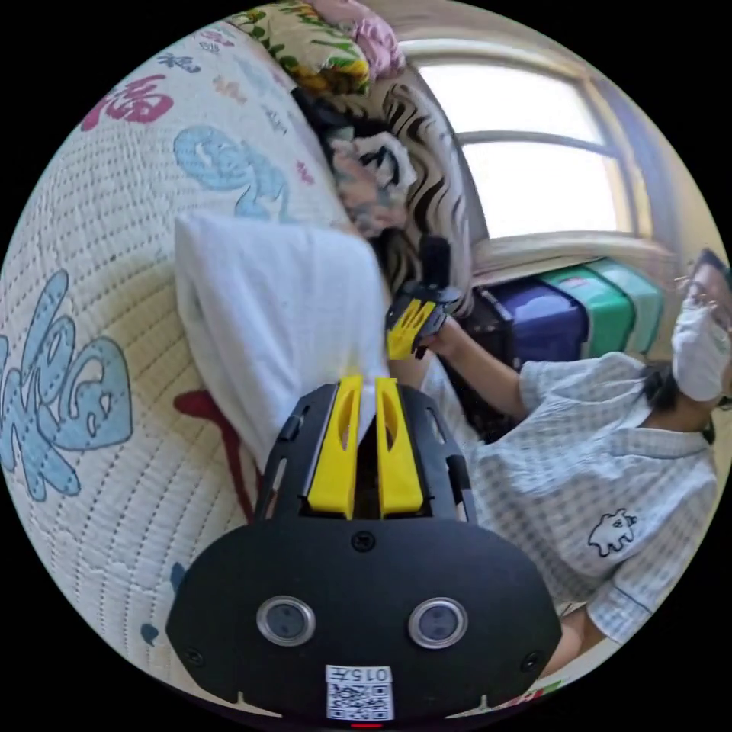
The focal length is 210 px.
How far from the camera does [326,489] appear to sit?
6.5 centimetres

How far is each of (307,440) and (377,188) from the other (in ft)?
1.78

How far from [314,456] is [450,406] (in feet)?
1.31

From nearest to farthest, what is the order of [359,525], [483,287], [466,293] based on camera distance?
[359,525]
[466,293]
[483,287]

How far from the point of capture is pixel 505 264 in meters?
0.81

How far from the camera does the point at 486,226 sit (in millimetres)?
863

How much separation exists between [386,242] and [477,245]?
655mm

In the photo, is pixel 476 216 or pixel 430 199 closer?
pixel 430 199

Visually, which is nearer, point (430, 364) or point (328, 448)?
point (328, 448)

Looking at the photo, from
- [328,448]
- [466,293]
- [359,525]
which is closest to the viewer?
[359,525]

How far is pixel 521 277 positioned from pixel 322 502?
3.571 feet

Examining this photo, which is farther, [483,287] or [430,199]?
[483,287]

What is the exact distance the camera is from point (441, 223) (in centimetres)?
47.3

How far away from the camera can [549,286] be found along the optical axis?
693 millimetres

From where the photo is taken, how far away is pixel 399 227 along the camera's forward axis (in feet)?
1.61

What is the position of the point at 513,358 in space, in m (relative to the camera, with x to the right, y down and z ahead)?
(0.483, -0.050, 0.630)

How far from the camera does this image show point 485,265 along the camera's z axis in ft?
2.79

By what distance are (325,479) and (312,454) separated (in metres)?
0.01

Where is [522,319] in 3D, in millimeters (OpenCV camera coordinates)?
(554, -198, 651)

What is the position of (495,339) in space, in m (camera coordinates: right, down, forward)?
(0.395, -0.107, 0.608)

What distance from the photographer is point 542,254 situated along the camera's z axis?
723 mm

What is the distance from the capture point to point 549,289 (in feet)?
2.26

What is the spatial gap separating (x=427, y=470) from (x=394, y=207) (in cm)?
57.4
